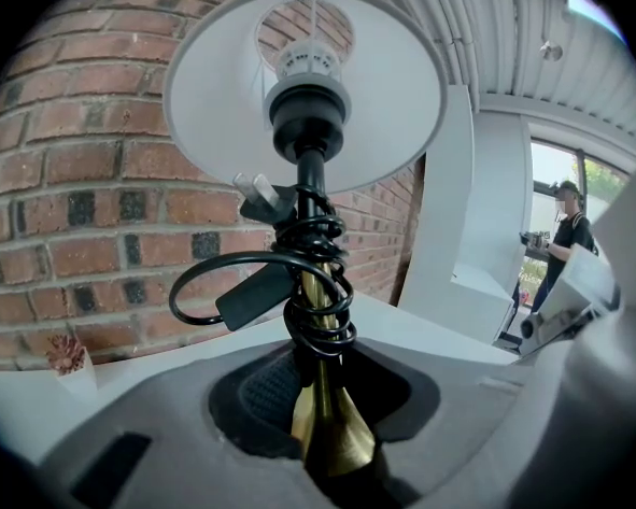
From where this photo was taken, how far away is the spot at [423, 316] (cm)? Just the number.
82.0
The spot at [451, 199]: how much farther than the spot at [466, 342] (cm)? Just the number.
40.3
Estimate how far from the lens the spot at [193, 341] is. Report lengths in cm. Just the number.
22.4
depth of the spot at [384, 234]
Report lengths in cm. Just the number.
67.3
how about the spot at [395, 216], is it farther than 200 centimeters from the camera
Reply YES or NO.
NO
